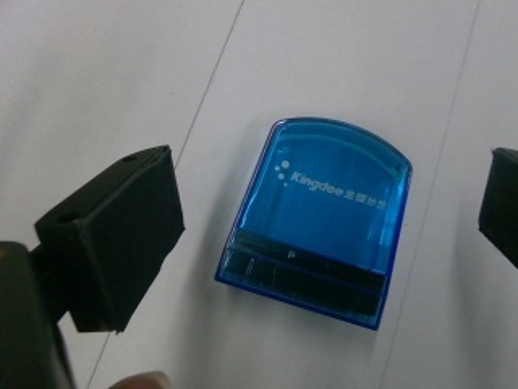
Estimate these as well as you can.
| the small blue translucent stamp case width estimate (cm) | 4.8 |
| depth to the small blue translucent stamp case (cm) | 10.6 |
